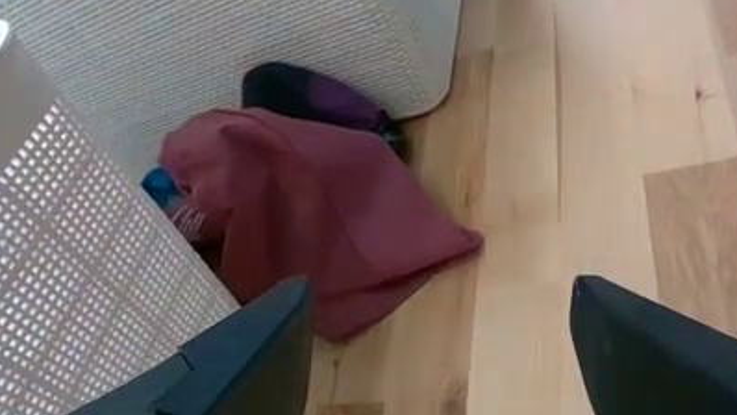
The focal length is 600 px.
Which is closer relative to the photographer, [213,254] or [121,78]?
[213,254]

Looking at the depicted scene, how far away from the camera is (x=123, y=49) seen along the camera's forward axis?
0.393m

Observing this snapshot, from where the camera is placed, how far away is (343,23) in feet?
1.163

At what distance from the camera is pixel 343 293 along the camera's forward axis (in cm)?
33.1

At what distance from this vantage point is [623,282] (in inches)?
10.70

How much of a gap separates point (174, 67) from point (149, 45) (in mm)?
21

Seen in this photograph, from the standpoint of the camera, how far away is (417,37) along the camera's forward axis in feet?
1.243

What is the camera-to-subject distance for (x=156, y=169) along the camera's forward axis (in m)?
0.499

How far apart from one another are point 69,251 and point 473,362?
0.182 meters

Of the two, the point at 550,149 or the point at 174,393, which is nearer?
the point at 174,393

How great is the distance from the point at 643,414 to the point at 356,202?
0.835 ft

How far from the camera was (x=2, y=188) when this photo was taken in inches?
7.83

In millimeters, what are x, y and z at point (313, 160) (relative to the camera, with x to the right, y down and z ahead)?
(-28, -25, 318)

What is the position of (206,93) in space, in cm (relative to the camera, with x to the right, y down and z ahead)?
(-11.2, -7.9, 42.1)

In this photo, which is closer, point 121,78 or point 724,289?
point 724,289

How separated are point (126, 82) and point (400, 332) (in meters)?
0.260

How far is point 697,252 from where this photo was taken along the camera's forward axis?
263 millimetres

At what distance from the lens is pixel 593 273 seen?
0.283 metres

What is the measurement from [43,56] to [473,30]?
11.99 inches

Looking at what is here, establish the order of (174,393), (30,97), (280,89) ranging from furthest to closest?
(280,89), (30,97), (174,393)

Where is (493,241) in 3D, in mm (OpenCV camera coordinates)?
(68, 19, 323)

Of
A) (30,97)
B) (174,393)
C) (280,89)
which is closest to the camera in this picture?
(174,393)

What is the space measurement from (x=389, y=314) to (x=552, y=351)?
0.093m
